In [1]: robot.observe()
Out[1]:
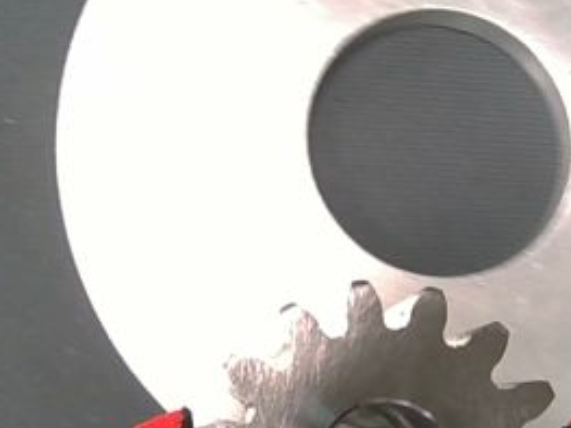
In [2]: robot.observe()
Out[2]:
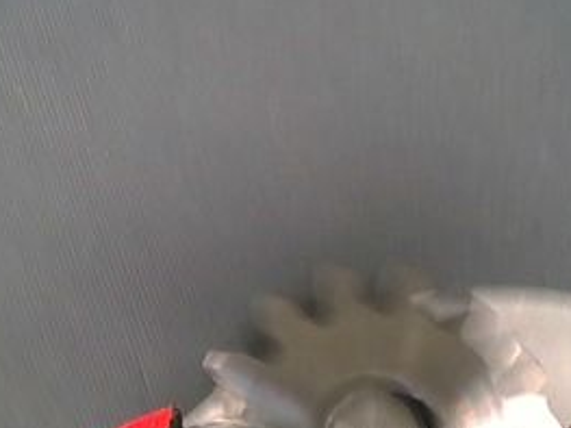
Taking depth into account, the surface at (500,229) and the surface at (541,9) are 4.0 centimetres apart.
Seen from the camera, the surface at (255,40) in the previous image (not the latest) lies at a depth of 15.3 centimetres.
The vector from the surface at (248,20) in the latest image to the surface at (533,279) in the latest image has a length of 6.1 centimetres.
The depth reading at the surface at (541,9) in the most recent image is 14.5 centimetres.
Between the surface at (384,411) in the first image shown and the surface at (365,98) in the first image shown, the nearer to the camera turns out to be the surface at (384,411) in the first image shown.
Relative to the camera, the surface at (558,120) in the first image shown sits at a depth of 16.0 centimetres.
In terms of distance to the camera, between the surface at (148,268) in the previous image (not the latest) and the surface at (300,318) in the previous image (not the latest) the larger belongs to the surface at (148,268) in the previous image (not the latest).
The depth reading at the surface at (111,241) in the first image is 14.4 centimetres.
